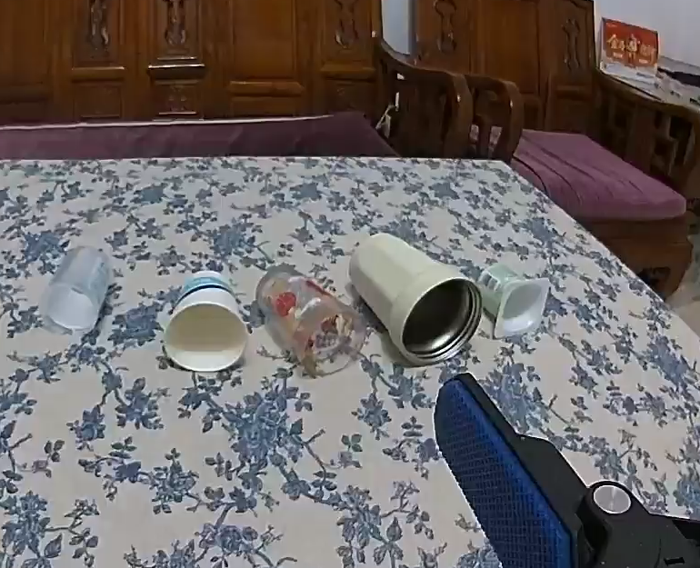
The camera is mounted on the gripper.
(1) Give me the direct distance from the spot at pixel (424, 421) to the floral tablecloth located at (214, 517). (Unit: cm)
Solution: Somewhere around 19.5 cm.
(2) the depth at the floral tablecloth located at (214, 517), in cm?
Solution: 35.5 cm or so.
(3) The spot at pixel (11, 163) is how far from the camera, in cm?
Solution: 80.1 cm, roughly.
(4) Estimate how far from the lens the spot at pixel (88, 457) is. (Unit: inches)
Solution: 14.7 in.
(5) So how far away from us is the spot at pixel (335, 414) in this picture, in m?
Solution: About 0.460 m from the camera.
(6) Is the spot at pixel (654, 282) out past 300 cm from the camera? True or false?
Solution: false
